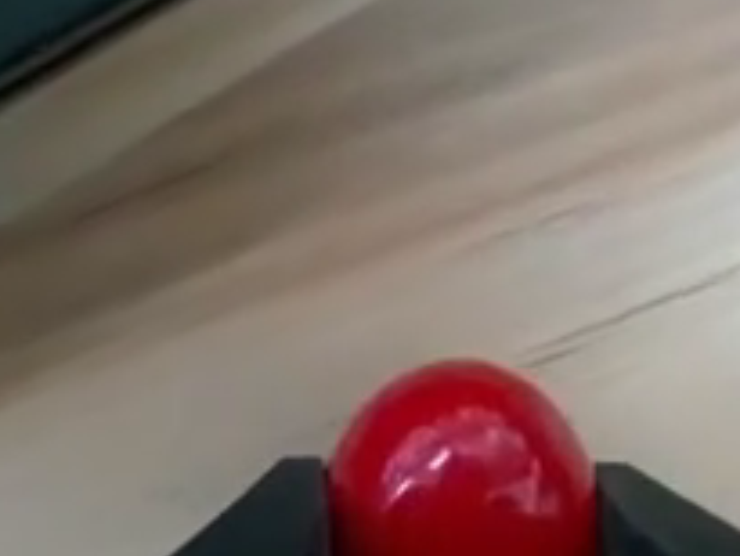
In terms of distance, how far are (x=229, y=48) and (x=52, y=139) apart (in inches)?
0.75

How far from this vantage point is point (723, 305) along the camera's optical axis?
12.3cm

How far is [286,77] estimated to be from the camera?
11.5 cm

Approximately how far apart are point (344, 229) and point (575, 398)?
3.0cm

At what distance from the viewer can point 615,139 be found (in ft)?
0.39

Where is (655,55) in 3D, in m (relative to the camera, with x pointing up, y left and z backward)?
(0.022, -0.029, -0.120)

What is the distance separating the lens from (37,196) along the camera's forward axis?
0.369 feet

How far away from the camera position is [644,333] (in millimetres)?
122

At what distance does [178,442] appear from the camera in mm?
116

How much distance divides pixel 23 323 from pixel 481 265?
0.05 meters

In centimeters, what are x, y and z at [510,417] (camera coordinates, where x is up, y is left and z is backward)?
(-1.2, -1.2, -10.3)

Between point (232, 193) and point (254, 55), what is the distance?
0.01 m

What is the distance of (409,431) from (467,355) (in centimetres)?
1.9

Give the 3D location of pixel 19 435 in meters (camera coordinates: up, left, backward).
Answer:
(-0.016, 0.035, -0.114)

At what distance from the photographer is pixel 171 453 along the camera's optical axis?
11.6 centimetres

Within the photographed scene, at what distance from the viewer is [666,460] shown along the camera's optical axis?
124 millimetres

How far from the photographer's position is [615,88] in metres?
0.12
